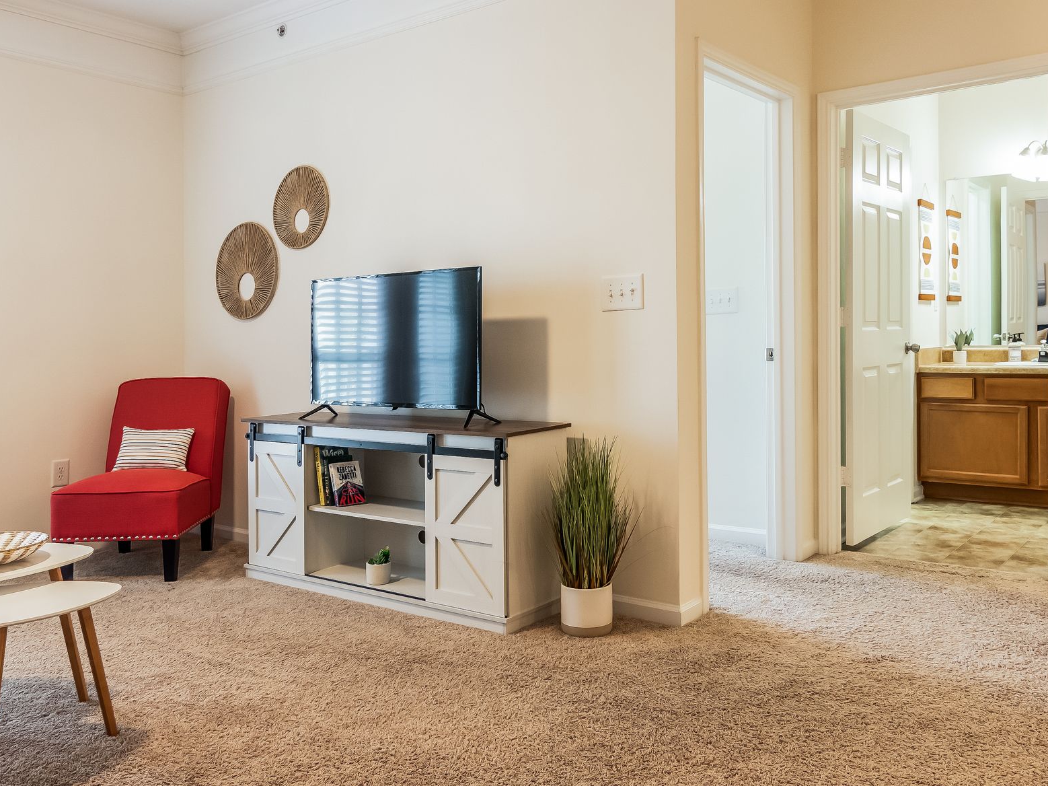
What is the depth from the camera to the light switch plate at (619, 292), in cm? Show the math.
Edges: (601, 292), (643, 292)
True size across the view: about 14.7 cm
Size in pixels = 643 - 601 = 42 px
Focal length: about 910 px
Depth = focal length * true size / size in pixels = 910 * 14.7 / 42 = 318.5 cm
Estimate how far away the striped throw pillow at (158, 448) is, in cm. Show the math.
Edges: (118, 449), (188, 451)
True size across the view: about 31.4 cm
Size in pixels = sqrt((188 - 118)^2 + (451 - 449)^2) = 70 px
Depth = focal length * true size / size in pixels = 910 * 31.4 / 70 = 408.2 cm
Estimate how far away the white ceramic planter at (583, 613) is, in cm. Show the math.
Edges: (586, 588), (586, 636)
True size across the view: about 15.4 cm
Size in pixels = 636 - 588 = 48 px
Depth = focal length * true size / size in pixels = 910 * 15.4 / 48 = 292.0 cm
